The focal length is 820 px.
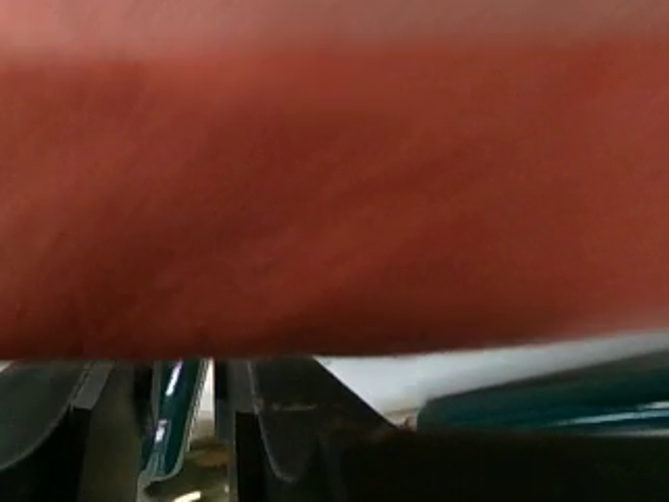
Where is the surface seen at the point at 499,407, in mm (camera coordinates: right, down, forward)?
(41, 40, 221)

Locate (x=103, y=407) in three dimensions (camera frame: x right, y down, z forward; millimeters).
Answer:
(-25, 17, 86)

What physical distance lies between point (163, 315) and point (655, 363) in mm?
128

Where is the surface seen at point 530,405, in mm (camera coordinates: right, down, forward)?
(48, 38, 216)

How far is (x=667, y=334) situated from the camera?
199 mm

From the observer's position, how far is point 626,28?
0.459ft

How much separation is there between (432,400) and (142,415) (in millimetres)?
121

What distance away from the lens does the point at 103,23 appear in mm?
138

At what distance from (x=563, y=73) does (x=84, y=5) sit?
0.08m

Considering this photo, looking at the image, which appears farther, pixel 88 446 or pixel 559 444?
pixel 88 446

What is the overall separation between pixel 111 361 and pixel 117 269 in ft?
0.09

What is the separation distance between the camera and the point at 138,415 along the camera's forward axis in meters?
0.12

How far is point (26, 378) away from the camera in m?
0.09

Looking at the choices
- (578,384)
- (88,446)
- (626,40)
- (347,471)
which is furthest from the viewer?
(578,384)

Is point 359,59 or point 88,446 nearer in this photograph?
point 88,446

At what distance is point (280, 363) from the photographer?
0.10m

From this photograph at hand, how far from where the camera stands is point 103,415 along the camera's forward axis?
0.282 feet

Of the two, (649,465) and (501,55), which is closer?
(649,465)

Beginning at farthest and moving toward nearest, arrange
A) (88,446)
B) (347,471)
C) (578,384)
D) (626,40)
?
(578,384)
(626,40)
(88,446)
(347,471)

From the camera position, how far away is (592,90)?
145mm

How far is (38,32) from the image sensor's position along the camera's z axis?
138 millimetres

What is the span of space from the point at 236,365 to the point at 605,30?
3.33 inches

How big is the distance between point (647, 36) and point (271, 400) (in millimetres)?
93
